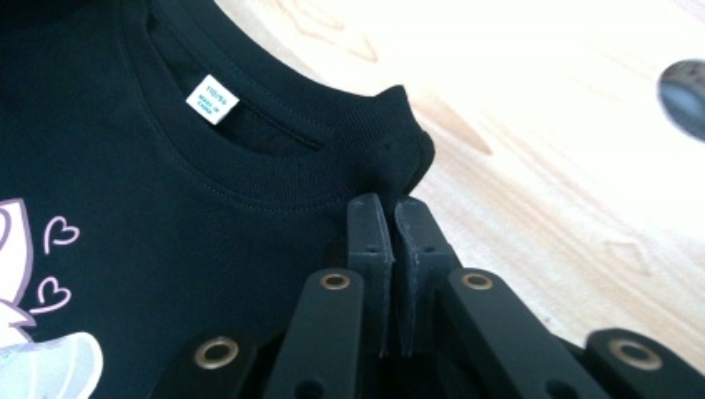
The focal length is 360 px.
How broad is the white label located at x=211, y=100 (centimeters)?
1.4 centimeters
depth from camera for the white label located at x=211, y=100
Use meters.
0.125 meters
